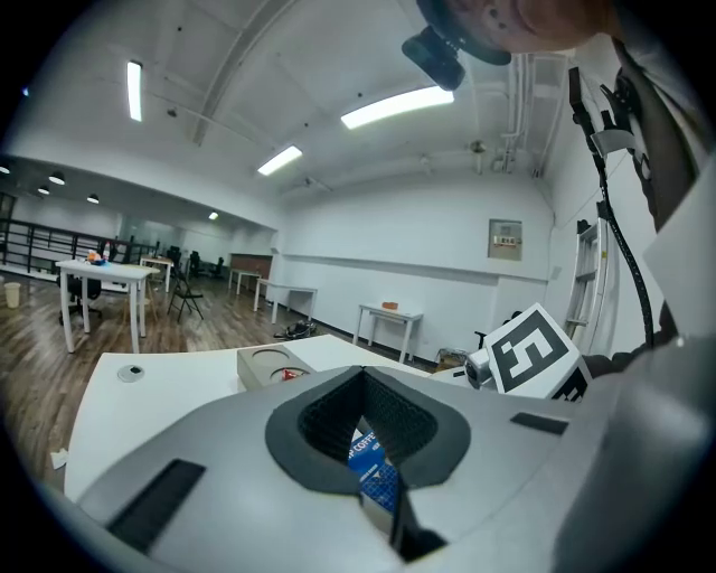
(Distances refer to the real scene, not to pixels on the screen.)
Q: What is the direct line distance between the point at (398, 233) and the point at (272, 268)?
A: 3.64m.
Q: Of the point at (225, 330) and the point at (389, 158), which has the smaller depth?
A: The point at (225, 330).
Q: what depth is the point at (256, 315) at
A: 3.14m.
